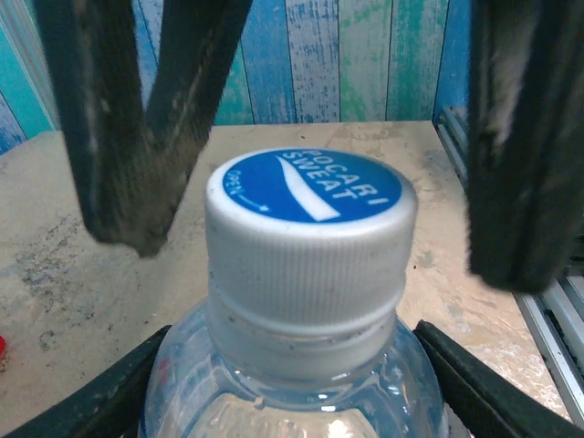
Ranking the short bottle at pixel x=292, y=401 and the spot at x=72, y=293 by distance from the camera, which comes out farther?
the spot at x=72, y=293

depth from camera for the spot at x=305, y=36
57.4 cm

Tell me the distance from the viewpoint to the spot at x=298, y=401.
6.5 cm

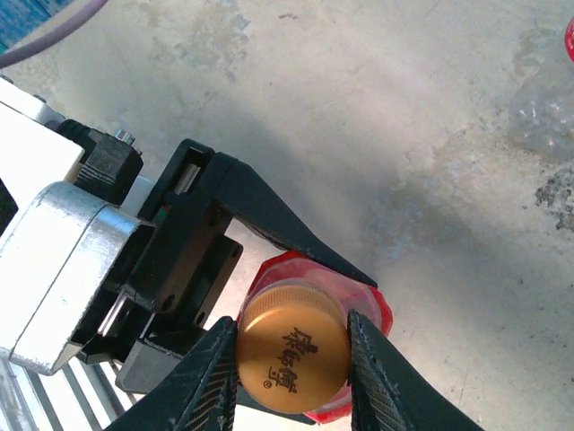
Ranking the spot at x=504, y=39 and the orange cap at pixel x=291, y=358 by distance from the camera, which comes out farther?
the spot at x=504, y=39

depth from camera for the spot at x=200, y=15
43.6 cm

Tell me the distance from the viewpoint to the spot at x=320, y=245.
14.5 cm

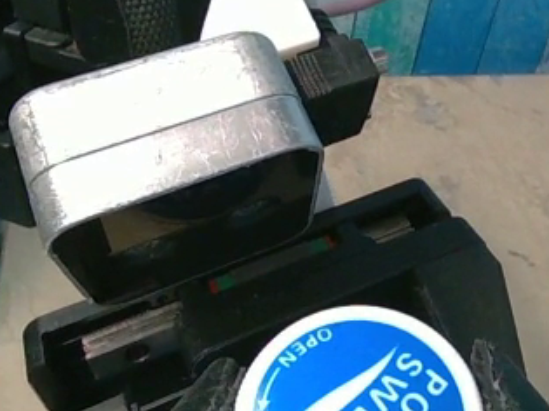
Ranking the spot at x=300, y=277 and the spot at x=454, y=204 by distance from the camera, which comes out farther?
the spot at x=454, y=204

depth from camera for the spot at x=162, y=328
15.6 cm

Tell me the distance from the viewpoint to the spot at x=298, y=124.
9.9 cm

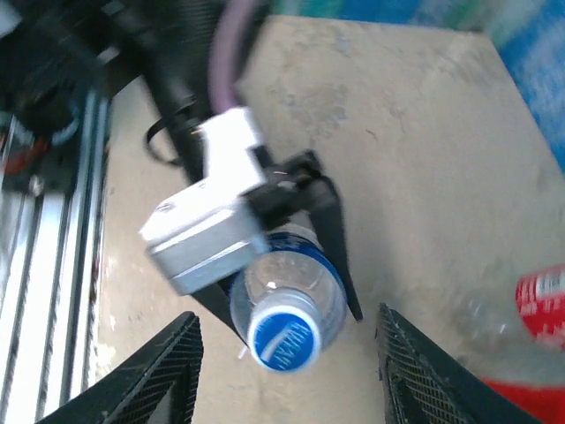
Ranking the blue cap at pixel x=282, y=341 and the spot at x=36, y=284 by distance from the camera, which comes out farther?
the spot at x=36, y=284

depth from camera for the spot at x=90, y=193
40.8 cm

Tell me the distance from the viewpoint to the spot at x=338, y=115.
53.3 cm

